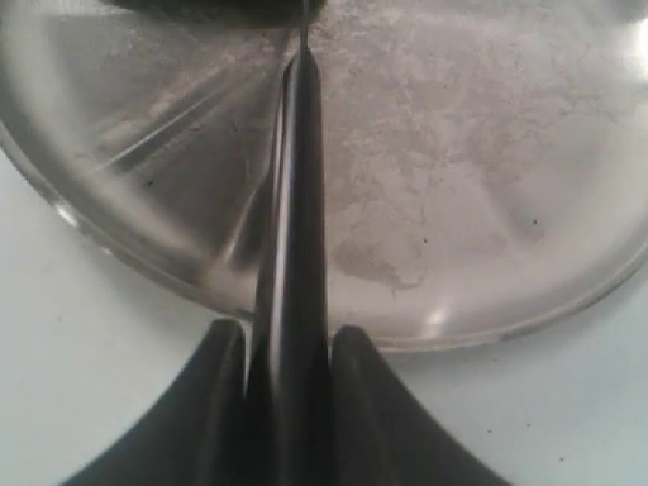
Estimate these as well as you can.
* **depth separation the black knife at column 298, row 198 to the spot at pixel column 38, row 190 (centimetres):** 3.0
* **the spot at pixel column 66, row 470 observed depth (centimetres):** 14.8
* **larger camera distance the spot at pixel column 243, row 180 or the spot at pixel column 62, row 324:** spot at pixel column 243, row 180
* **the spot at pixel column 91, row 258 depth (from camera) (centimetres):** 17.0
* **the spot at pixel column 38, row 190 → the black knife at column 298, row 198 length (centimetres):** 7.8
* **measured depth of the spot at pixel column 513, row 109 (centimetres):** 22.4
* **the spot at pixel column 422, row 362 z distance from camera (centimetres):** 18.0
* **straight-line distance the spot at pixel column 513, row 109 to the spot at pixel column 243, row 180 (centimetres):** 10.3
